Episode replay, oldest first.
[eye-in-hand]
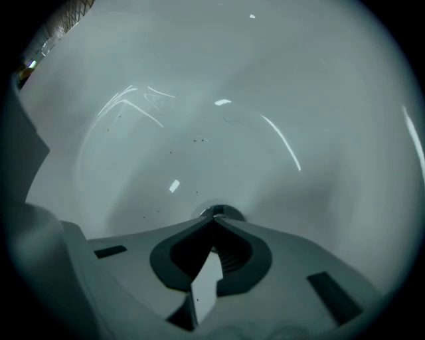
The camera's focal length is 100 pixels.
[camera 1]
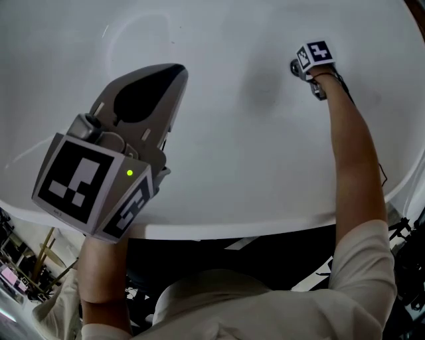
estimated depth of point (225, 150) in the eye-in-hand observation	13.8 centimeters
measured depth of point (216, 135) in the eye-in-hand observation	14.3 centimeters
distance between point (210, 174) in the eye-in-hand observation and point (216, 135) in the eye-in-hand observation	5.8 centimeters
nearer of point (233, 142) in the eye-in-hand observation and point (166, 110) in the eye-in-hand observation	Point (233, 142) in the eye-in-hand observation
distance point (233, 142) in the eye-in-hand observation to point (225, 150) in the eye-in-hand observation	1.9 centimeters
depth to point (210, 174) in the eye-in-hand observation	13.3 centimeters
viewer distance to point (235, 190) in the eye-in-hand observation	13.0 centimeters
